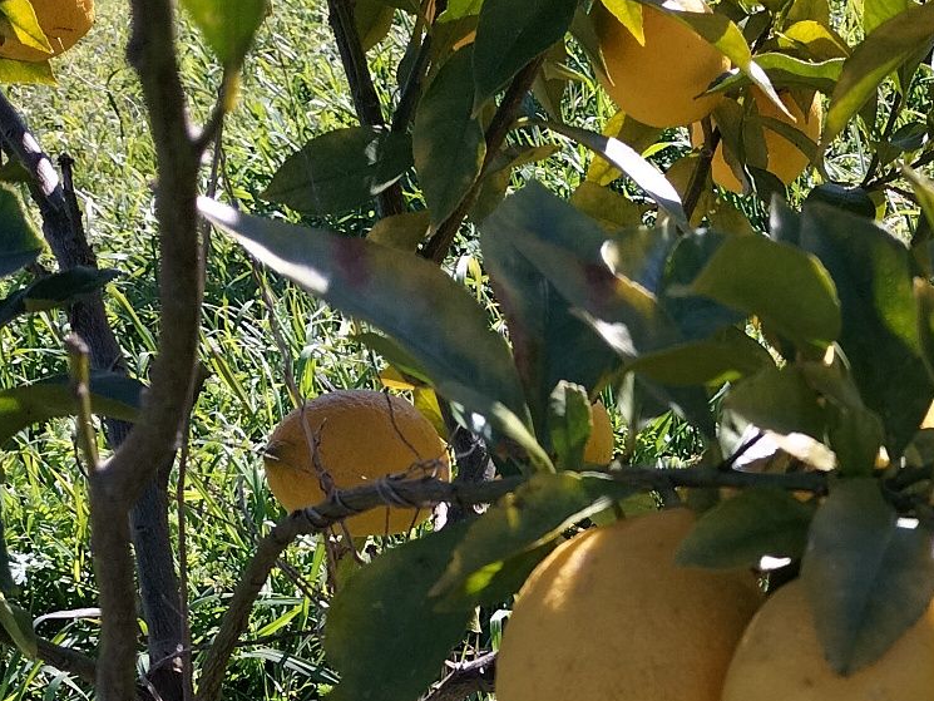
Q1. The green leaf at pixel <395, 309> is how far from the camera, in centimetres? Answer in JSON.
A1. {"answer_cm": 69.3}

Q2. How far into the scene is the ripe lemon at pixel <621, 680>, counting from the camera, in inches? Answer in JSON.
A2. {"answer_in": 25.3}

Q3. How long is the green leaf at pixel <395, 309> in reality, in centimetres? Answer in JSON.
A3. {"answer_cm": 10.3}

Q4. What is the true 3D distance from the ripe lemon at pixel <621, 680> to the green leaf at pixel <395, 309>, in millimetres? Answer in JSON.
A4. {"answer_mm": 122}

